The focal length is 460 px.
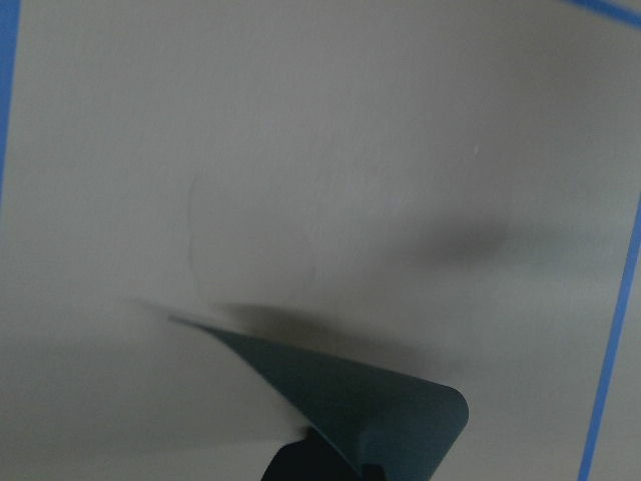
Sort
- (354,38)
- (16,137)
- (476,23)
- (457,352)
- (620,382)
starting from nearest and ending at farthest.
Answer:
(16,137) → (354,38) → (476,23) → (457,352) → (620,382)

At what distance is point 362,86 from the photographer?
0.26 m

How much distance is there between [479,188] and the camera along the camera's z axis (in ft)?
0.95

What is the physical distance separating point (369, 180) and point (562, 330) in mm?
185

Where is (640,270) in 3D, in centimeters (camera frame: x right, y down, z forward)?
(23.8, 2.3, 34.2)

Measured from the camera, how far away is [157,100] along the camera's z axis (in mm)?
227

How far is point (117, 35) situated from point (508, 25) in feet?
0.72

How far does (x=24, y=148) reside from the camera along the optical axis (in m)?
0.21

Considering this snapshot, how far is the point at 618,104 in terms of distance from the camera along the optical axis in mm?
313

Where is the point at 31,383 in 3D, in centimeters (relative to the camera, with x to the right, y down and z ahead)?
(-14.3, 7.2, 22.8)

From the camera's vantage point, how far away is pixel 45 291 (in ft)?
0.73

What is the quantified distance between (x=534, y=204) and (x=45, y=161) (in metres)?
0.28

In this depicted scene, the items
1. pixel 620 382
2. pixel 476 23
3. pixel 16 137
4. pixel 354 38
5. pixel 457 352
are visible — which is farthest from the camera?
pixel 620 382

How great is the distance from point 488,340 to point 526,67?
177mm

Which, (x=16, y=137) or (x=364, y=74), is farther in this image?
(x=364, y=74)

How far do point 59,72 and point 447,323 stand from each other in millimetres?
255

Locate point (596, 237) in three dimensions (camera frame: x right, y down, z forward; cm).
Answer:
(19.4, -0.1, 32.5)

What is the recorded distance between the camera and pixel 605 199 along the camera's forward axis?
32.2 cm

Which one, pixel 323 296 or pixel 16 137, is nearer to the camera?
pixel 16 137

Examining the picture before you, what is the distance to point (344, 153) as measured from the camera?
25.9 centimetres

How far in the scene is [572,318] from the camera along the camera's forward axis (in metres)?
0.33

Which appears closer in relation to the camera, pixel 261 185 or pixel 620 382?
pixel 261 185

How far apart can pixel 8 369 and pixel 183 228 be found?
0.352 feet
